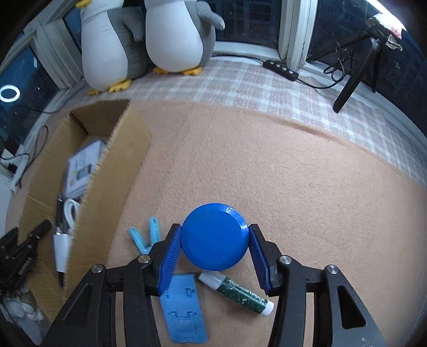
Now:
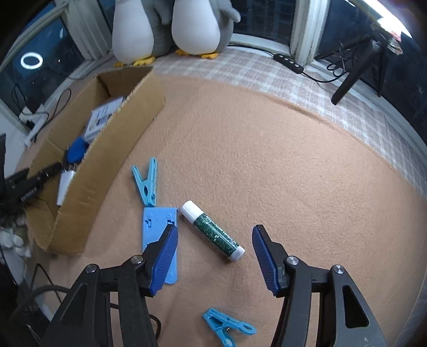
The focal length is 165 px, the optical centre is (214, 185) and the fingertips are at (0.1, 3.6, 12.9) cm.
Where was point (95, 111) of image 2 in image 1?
[72, 159]
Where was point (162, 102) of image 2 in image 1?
[147, 140]
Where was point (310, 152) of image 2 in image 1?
[325, 180]
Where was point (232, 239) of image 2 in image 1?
[260, 297]
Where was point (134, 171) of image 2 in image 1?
[133, 235]
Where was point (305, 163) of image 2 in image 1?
[322, 194]
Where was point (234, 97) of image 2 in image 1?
[232, 122]
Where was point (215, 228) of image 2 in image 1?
[241, 291]
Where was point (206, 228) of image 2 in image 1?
[231, 293]
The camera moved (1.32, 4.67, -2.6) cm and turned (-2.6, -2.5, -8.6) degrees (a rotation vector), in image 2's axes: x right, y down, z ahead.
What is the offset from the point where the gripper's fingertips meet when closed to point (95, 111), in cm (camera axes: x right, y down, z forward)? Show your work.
In image 1: (72, 159)
Lens distortion: too large to triangulate
Depth ≈ 19.5 cm
Right of the camera ≈ -19.2 cm
Down from the camera ≈ -12.0 cm
From the fingertips = (right, down, depth) - fingertips = (-19.2, -12.0, 19.5) - (0.1, 3.6, 12.9) = (-19.3, -15.6, 6.6) cm
Between the fingers? no
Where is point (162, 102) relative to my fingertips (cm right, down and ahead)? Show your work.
In image 1: (147, 140)
Lens distortion: too large to triangulate
Depth ≈ 20.6 cm
Right of the camera ≈ -7.5 cm
Down from the camera ≈ -11.8 cm
From the fingertips = (right, down, depth) - fingertips = (-7.5, -11.8, 20.6) - (0.1, 3.6, 12.9) = (-7.6, -15.4, 7.7) cm
Between the fingers? no
